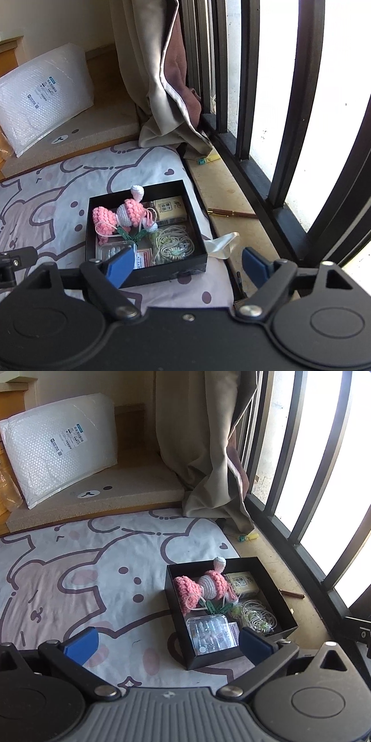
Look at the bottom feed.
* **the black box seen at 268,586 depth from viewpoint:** 15.8 inches
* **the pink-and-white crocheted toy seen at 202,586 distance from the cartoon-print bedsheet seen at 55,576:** 12.7 inches
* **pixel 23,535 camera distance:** 19.8 inches
